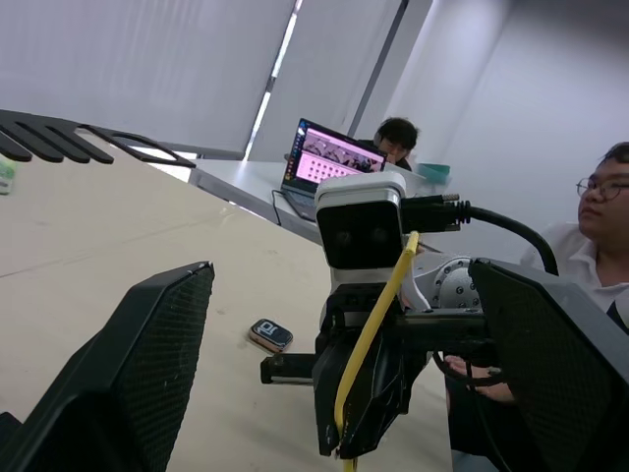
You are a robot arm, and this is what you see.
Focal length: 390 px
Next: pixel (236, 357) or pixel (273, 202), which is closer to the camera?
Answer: Pixel (236, 357)
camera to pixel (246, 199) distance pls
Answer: 1.083 meters
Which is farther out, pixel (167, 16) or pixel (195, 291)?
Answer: Pixel (167, 16)
